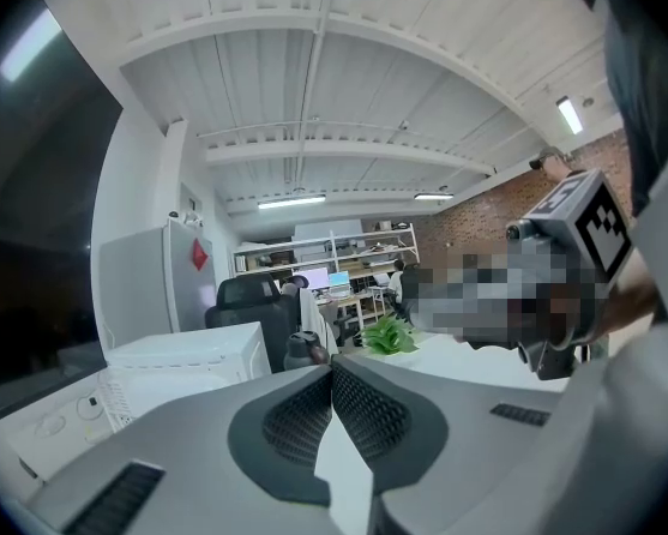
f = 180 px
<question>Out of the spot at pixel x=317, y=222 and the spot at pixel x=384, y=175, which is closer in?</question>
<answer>the spot at pixel x=384, y=175</answer>
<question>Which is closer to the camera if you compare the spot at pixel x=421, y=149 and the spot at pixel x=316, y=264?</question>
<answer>the spot at pixel x=421, y=149</answer>
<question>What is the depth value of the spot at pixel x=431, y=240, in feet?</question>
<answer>about 16.7 feet</answer>
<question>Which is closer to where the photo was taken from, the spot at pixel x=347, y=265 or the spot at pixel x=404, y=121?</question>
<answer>the spot at pixel x=404, y=121</answer>
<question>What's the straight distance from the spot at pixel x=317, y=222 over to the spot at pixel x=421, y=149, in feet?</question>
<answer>about 8.8 feet</answer>
